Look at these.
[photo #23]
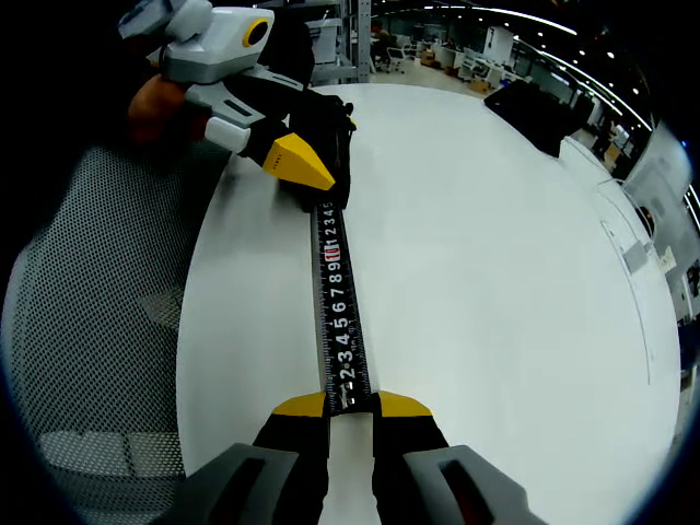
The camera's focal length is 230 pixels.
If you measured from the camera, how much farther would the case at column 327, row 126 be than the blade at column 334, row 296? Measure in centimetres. 3.1
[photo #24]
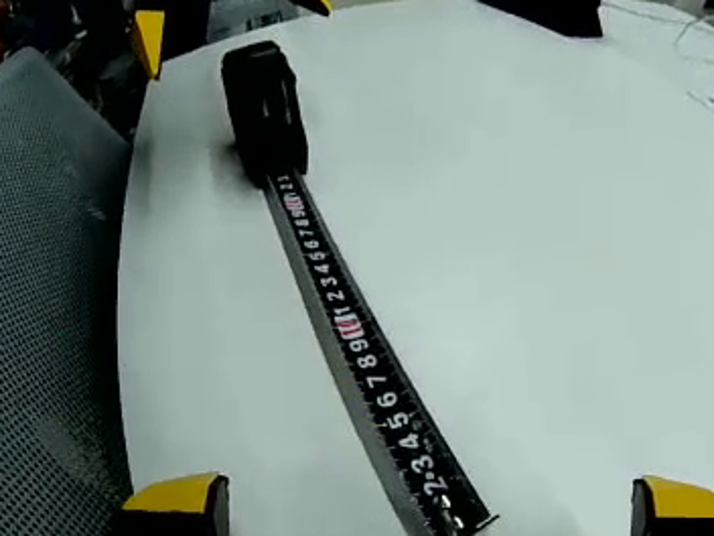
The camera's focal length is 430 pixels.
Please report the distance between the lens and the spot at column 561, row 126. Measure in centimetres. 30.4
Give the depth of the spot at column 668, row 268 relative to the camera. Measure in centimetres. 20.4
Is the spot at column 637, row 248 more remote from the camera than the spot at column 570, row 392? yes
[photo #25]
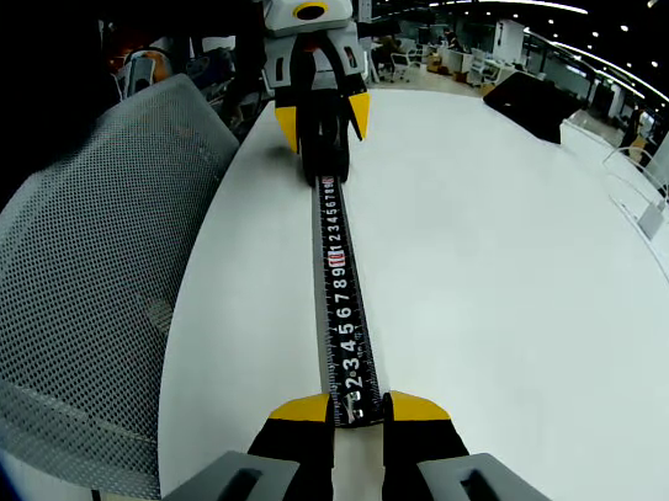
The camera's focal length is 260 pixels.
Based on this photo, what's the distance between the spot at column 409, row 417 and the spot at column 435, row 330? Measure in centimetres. 8.0
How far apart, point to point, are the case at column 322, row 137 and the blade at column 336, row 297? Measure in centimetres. 16.1
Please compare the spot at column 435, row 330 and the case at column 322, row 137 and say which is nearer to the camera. spot at column 435, row 330
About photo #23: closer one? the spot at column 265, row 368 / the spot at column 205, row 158 spot at column 265, row 368
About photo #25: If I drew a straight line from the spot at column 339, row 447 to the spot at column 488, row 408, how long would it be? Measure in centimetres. 8.7
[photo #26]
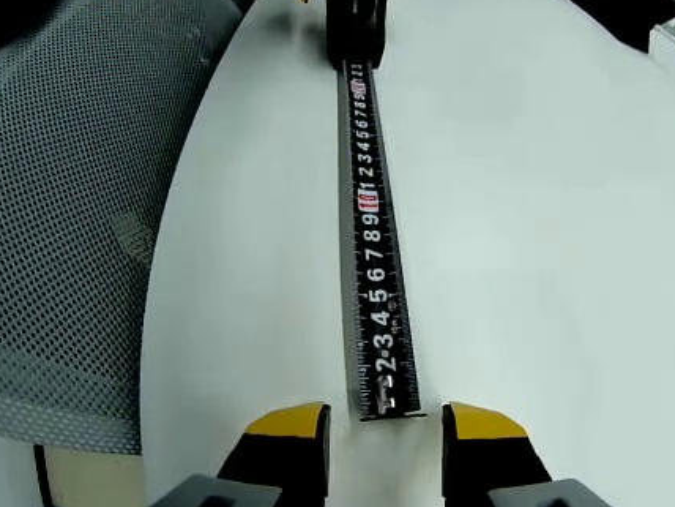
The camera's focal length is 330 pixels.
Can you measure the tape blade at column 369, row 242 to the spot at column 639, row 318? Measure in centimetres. 17.3
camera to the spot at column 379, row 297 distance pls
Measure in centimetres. 15.4
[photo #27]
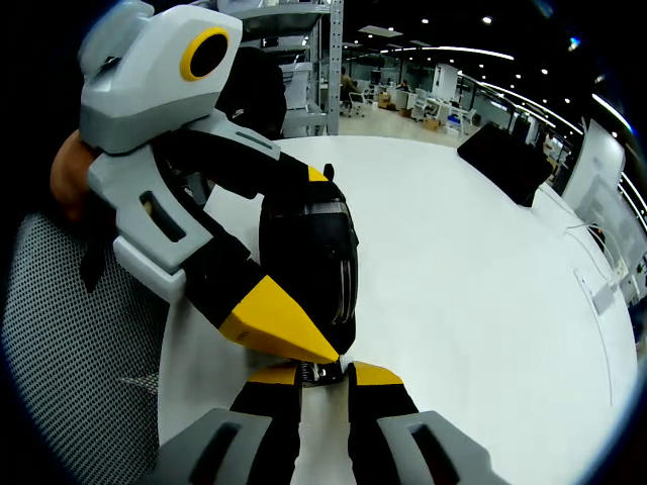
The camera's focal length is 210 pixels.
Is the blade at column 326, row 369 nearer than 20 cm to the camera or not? yes
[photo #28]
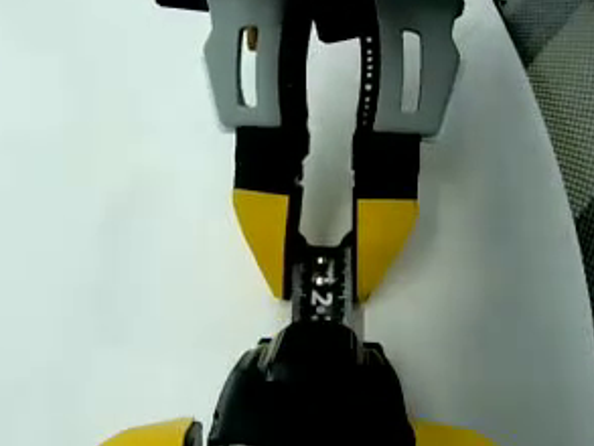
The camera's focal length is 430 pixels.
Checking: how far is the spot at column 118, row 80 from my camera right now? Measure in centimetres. 26.3
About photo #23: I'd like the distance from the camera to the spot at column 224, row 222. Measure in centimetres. 19.2
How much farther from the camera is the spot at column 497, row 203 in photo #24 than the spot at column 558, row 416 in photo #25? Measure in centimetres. 15.9
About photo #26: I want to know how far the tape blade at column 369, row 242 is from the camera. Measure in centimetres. 16.7
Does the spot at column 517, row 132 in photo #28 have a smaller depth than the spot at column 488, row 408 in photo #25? no
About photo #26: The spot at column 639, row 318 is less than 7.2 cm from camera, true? no
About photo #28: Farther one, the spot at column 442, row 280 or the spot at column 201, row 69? spot at column 201, row 69
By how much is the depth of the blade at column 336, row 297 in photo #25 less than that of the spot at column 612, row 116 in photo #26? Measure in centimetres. 5.1
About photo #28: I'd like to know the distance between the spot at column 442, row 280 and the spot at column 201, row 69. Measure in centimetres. 19.2
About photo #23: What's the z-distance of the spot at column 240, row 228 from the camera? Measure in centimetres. 18.8
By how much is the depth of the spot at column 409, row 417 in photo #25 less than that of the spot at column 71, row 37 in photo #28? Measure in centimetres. 22.6
